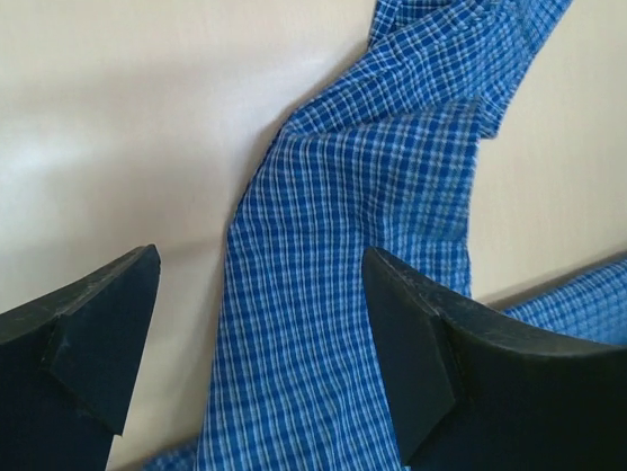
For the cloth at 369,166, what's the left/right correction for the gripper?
4.3 centimetres to the right, more or less.
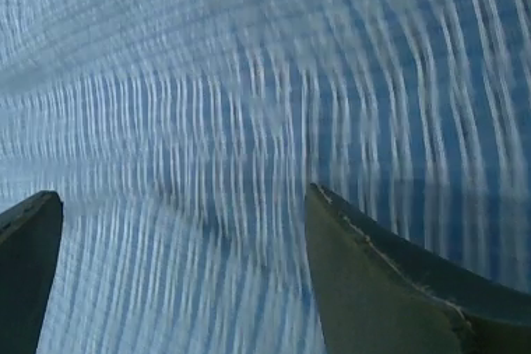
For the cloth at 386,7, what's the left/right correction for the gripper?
5.9 centimetres to the right, more or less.
